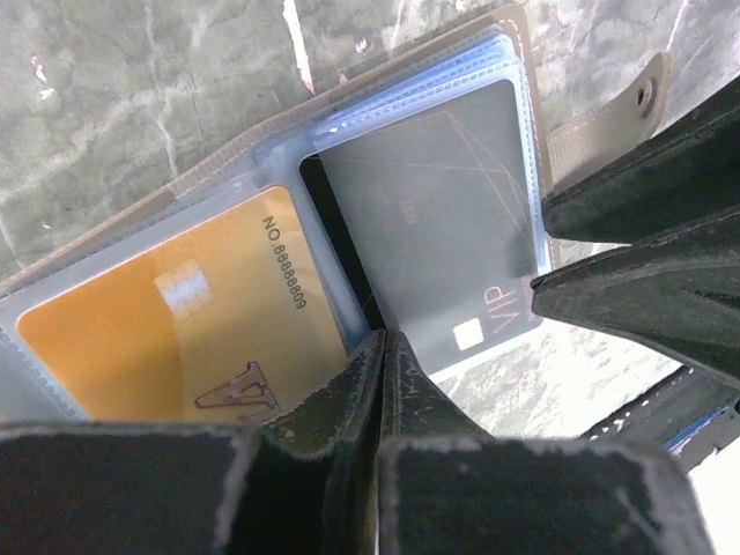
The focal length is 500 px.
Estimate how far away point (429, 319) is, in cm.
14.7
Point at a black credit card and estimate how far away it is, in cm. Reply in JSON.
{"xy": [427, 197], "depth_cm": 12.8}
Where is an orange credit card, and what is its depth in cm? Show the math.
Pixel: (192, 335)
Endpoints: (76, 401), (320, 278)
Size in the image = sqrt((320 - 76)^2 + (401 - 278)^2) = 273 px
True size: about 5.6 cm
Depth = focal length * true size / size in the image = 500 * 5.6 / 273 = 10.3 cm
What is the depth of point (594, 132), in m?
0.17
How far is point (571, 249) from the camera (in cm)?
18.6
